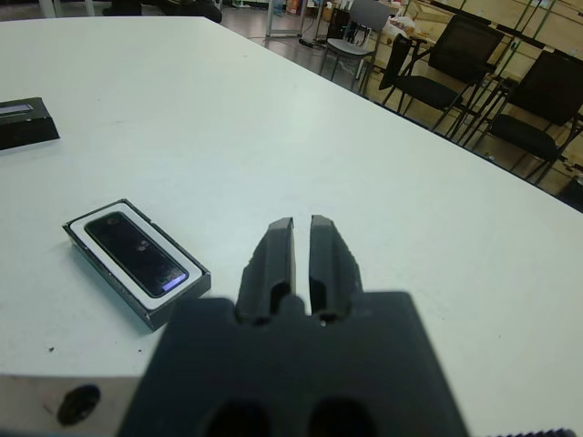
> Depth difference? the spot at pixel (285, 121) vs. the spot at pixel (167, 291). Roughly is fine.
0.27 meters.
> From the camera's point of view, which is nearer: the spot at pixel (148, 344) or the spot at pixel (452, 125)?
The spot at pixel (148, 344).
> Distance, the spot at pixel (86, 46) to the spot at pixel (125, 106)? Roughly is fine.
0.26 meters.
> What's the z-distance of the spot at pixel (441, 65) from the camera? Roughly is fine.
2.30 meters.
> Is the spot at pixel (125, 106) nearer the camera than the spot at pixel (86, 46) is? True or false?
True.
